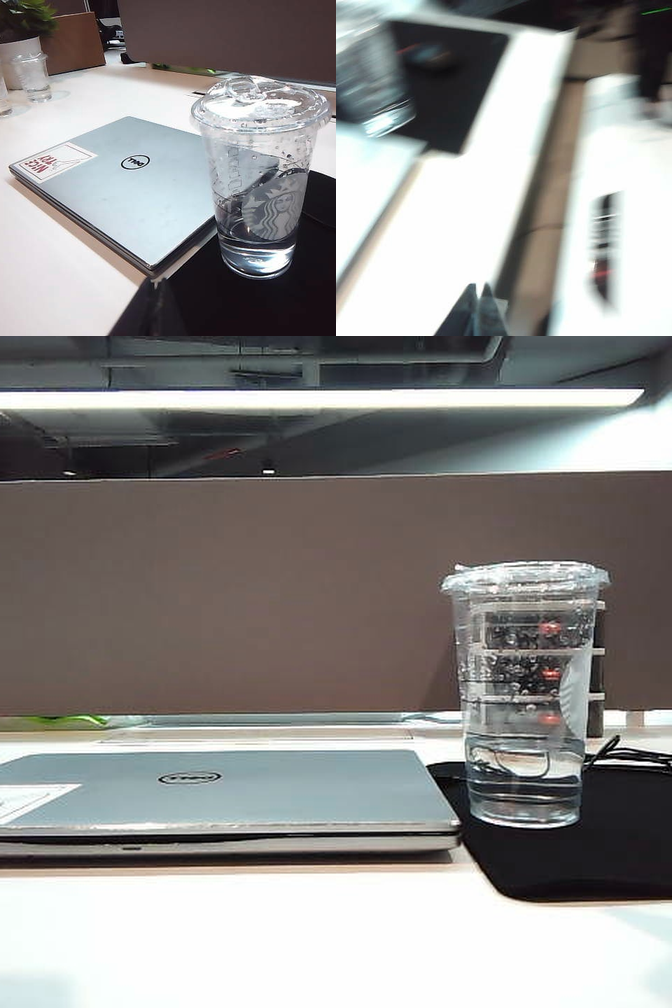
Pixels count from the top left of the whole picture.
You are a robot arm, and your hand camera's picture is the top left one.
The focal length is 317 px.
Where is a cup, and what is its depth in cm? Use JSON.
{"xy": [260, 176], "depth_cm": 21.4}
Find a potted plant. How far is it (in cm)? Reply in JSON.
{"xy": [11, 49], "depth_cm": 88.8}
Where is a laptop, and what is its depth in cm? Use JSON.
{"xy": [127, 182], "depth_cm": 40.3}
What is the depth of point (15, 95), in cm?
91.3
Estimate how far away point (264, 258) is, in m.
0.256
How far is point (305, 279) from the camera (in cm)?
26.5
